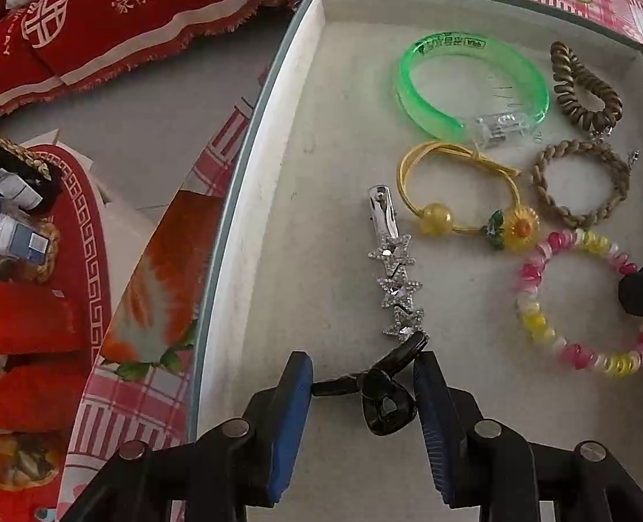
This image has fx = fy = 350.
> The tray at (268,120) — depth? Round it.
Looks like 14 centimetres.
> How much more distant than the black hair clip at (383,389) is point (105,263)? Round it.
by 29 centimetres
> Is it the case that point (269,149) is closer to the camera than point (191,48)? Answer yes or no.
Yes
